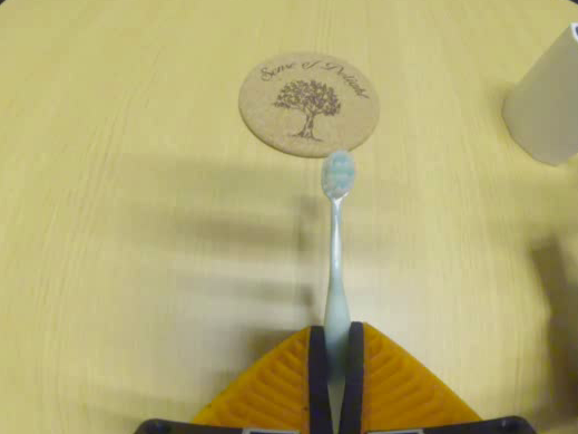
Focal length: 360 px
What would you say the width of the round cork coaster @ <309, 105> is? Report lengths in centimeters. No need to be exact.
10 cm.
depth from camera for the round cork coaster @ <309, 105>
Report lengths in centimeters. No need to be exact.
25 cm.
